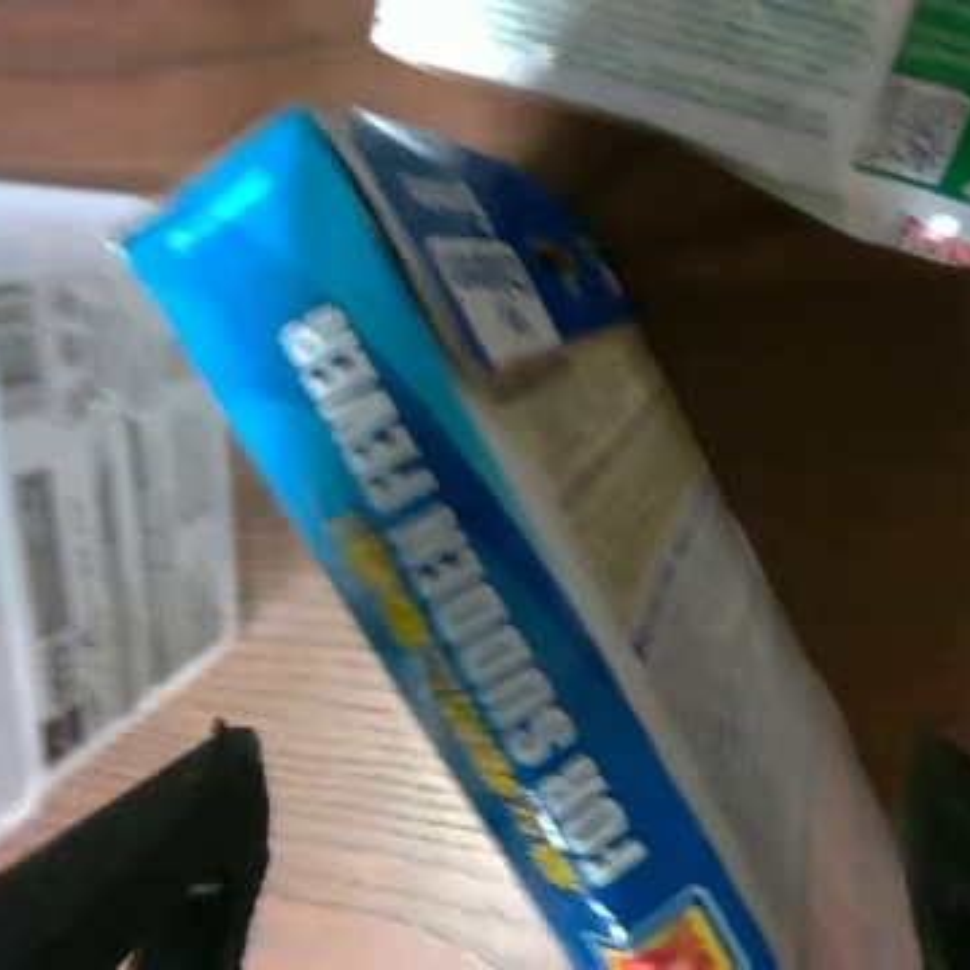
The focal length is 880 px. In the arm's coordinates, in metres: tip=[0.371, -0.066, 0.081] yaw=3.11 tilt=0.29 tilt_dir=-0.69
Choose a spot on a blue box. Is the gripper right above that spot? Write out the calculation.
Blue box: pixel (540, 577)
Going straight down, the gripper lands at: (580, 802)
Offset right in the image ≈ -0.003 m
Offset up in the image ≈ 0.027 m
Image right, in the arm's axes = (cos(yaw), sin(yaw)) = (cos(3.11), sin(3.11)) = (-1.000, 0.032)
Image up, in the arm's axes = (-sin(yaw), cos(yaw)) = (-0.032, -1.000)
Move = offset right × image right + offset up × image up = -0.003 × (-1.000, 0.032) + 0.027 × (-0.032, -1.000) = (0.002, -0.027) m
Target = tip + move = (0.371, -0.066) + (0.002, -0.027) = (0.373, -0.093) m
Length of the move = √(0.002² + (-0.027)²) = 0.027 m
Lined up (within 0.02 m)? 0.027 ≥ 0.02, so no
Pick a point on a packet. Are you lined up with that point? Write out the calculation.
Packet: pixel (860, 84)
Going straight down, the gripper lands at: (580, 802)
Offset right in the image ≈ 0.027 m
Offset up in the image ≈ 0.088 m
Image right, in the arm's axes = (cos(yaw), sin(yaw)) = (cos(3.11), sin(3.11)) = (-1.000, 0.032)
Image up, in the arm's axes = (-sin(yaw), cos(yaw)) = (-0.032, -1.000)
Move = offset right × image right + offset up × image up = 0.027 × (-1.000, 0.032) + 0.088 × (-0.032, -1.000) = (-0.030, -0.087) m
Target = tip + move = (0.371, -0.066) + (-0.030, -0.087) = (0.341, -0.153) m
Length of the move = √((-0.030)² + (-0.087)²) = 0.092 m
Lined up (within 0.02 m)? 0.092 ≥ 0.02, so no
